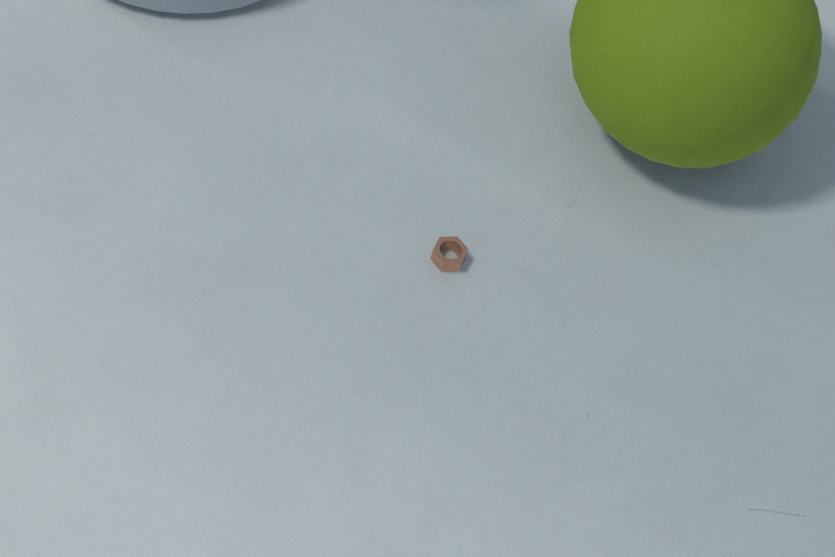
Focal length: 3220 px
Taking depth into account, the nut at 451,246 and the spot at 75,485 are 14.3cm apart.
The actual distance between the spot at 751,91 and the spot at 691,122 is close to 2.0cm.
The estimated depth of the nut at 451,246 from the camera is 97.9cm.
A string stretched from the spot at 627,59 to the spot at 218,47 would measure 13.3cm.
Seen from the camera, the spot at 691,122 lies at a depth of 96.7cm.
